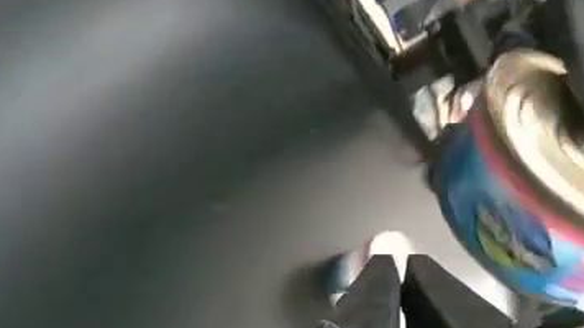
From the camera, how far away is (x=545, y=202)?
0.474 ft

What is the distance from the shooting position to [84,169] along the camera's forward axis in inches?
11.88

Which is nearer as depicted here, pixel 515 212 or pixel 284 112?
pixel 515 212

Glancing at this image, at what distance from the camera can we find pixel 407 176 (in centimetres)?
62.6

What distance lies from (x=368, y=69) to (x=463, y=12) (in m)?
0.13

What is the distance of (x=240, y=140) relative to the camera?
1.356 feet

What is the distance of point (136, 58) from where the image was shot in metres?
0.37

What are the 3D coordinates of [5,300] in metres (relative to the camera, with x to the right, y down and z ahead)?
(-0.123, 0.060, 0.245)

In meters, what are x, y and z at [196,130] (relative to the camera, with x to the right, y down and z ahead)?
(-0.065, -0.023, 0.381)

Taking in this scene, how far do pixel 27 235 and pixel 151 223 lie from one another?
0.07 m

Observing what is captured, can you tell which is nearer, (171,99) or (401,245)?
(171,99)

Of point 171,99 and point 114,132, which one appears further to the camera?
point 171,99

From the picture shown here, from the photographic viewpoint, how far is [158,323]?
294 mm

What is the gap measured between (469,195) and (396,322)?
102 mm

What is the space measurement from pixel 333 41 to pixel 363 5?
70 millimetres

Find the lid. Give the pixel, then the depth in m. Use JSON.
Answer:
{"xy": [547, 133], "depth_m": 0.166}

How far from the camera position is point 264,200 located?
15.96 inches

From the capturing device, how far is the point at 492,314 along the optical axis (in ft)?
0.24
